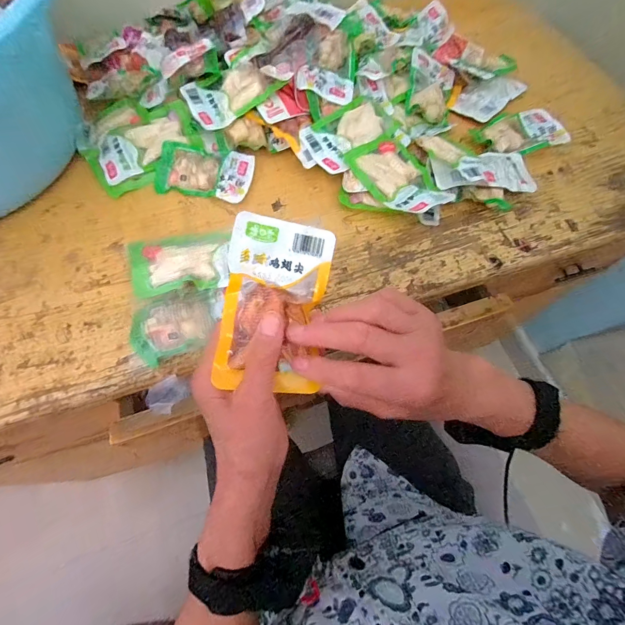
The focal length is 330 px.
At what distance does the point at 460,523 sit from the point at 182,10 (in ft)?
2.67

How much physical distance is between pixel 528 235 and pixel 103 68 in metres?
0.68

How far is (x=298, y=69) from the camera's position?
45.0 centimetres

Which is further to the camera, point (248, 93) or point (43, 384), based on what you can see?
point (248, 93)

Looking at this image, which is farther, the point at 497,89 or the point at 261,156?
the point at 497,89

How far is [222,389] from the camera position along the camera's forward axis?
23.8 cm

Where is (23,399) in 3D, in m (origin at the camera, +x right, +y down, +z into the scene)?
(-0.287, 0.087, 0.327)

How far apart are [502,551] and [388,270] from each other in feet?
0.95

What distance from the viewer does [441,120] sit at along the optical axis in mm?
497

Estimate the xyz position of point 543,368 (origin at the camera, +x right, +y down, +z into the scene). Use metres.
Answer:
(0.741, 0.179, 1.054)

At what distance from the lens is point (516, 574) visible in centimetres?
25.4

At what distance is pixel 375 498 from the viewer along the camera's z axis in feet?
1.54

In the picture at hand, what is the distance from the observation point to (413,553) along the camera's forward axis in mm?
304

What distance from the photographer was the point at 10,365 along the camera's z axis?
34.2 cm

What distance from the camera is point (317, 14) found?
460 millimetres

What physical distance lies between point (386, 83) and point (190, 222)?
36.3 cm

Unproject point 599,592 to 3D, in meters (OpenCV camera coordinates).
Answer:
(0.184, 0.180, 0.211)

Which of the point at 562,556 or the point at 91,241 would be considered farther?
the point at 91,241

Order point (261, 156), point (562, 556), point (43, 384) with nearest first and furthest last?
point (562, 556) → point (43, 384) → point (261, 156)

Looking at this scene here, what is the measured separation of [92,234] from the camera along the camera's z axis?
0.41 meters

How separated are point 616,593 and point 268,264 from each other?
0.32m

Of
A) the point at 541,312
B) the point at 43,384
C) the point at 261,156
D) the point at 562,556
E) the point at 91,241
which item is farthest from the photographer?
the point at 541,312

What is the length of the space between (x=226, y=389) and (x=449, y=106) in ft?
1.82
